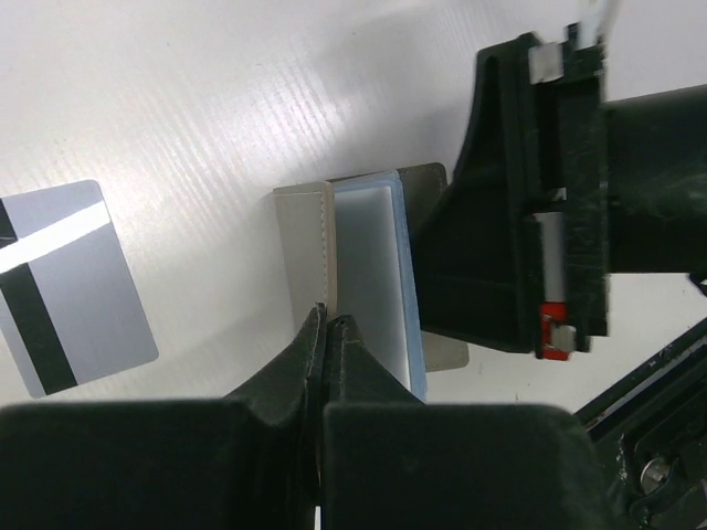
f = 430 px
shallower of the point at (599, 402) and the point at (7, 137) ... The point at (7, 137)
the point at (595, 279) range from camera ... 123 mm
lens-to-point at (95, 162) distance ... 183 mm
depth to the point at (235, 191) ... 203 mm
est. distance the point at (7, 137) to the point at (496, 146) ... 190 mm
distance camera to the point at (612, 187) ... 123 mm
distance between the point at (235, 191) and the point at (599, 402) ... 278 mm
